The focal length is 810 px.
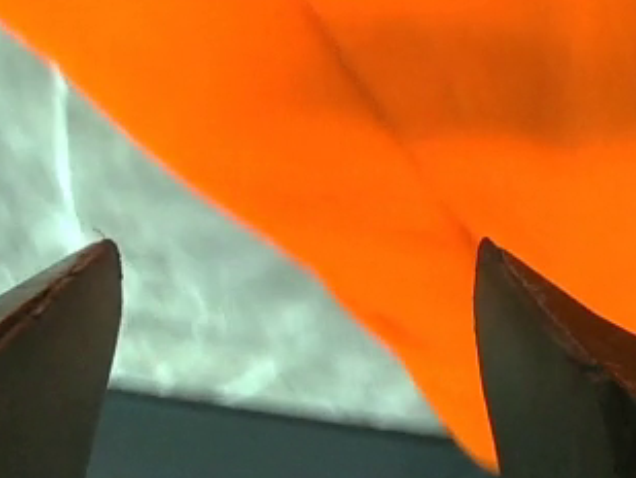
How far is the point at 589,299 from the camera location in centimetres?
23.1

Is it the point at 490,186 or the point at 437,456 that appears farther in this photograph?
the point at 437,456

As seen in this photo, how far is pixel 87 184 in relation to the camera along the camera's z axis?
0.714 ft

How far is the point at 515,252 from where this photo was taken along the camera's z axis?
22.2 centimetres

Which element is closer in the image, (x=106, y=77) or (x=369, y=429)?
(x=106, y=77)

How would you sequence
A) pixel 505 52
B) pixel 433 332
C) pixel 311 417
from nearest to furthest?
1. pixel 505 52
2. pixel 433 332
3. pixel 311 417

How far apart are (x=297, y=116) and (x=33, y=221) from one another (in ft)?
0.270

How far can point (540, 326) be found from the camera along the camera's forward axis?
0.103 metres

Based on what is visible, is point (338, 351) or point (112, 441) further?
point (112, 441)

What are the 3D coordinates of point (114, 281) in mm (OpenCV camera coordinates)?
(-36, 7, 146)

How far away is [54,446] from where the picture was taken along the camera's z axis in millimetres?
116

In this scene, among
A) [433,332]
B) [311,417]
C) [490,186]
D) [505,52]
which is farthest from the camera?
[311,417]

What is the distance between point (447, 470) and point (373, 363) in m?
0.061

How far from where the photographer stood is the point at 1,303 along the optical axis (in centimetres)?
11.2

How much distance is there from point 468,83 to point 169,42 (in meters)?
0.071

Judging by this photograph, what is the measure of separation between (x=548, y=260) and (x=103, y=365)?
13.0cm

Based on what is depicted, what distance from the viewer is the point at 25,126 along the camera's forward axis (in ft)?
0.676

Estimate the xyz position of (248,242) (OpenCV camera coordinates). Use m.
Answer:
(-0.020, 0.001, 0.231)

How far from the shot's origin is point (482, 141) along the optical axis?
19.8cm

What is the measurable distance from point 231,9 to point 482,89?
0.062 meters

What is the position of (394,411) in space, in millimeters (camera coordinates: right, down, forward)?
(26, 57, 279)

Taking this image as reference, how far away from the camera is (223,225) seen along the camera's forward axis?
0.745ft
